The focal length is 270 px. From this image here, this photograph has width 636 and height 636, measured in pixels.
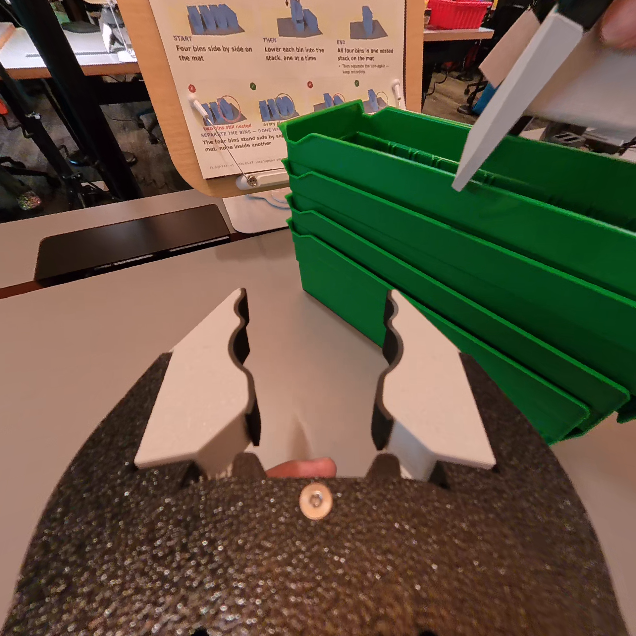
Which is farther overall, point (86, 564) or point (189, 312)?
point (189, 312)

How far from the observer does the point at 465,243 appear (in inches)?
6.24

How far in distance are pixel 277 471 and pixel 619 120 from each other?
0.289 meters

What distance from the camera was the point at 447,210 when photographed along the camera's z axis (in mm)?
161

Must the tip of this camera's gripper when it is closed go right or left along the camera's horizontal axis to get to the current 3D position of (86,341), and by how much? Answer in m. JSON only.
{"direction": "left", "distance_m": 0.256}

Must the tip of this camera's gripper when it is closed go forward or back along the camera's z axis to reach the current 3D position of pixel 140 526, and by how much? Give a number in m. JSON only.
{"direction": "back", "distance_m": 0.105}

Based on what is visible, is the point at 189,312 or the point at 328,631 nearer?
the point at 328,631

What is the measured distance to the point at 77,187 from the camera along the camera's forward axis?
1.226m

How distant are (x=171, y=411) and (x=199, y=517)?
31 mm

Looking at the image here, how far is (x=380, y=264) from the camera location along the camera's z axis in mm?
220

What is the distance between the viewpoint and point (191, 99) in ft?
0.907

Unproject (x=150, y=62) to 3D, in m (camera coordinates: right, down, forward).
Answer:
(-0.161, -0.244, 0.256)

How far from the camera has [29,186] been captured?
64.09 inches

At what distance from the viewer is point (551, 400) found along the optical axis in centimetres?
17.1

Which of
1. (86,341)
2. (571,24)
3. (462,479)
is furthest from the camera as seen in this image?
(86,341)

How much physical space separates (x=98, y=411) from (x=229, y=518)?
0.284m

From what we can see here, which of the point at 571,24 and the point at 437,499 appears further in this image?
the point at 571,24

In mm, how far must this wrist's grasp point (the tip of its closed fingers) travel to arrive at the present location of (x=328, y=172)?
114

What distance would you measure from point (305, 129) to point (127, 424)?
24.7cm

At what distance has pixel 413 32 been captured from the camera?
339 mm

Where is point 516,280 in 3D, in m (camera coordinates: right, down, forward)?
(0.111, -0.021, 0.148)

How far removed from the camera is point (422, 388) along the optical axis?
7.8 centimetres

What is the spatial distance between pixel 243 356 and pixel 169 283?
304mm

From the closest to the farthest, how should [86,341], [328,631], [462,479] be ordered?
[328,631] → [462,479] → [86,341]

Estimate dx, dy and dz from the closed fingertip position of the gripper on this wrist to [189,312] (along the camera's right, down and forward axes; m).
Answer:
(-0.157, 0.007, 0.173)

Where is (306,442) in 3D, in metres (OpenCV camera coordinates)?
(-0.010, 0.113, 0.242)

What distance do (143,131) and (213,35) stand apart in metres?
2.890
